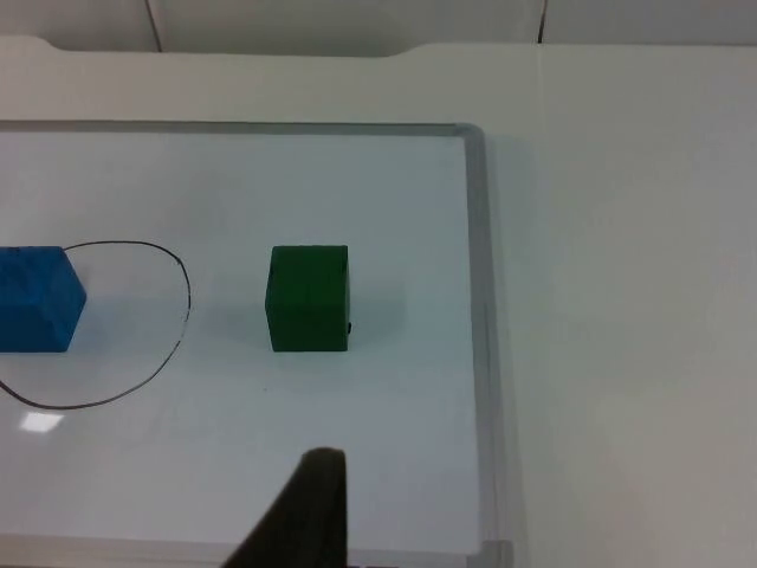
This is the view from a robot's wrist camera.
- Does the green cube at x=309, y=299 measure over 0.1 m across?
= No
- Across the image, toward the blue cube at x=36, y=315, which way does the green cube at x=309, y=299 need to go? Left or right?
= left
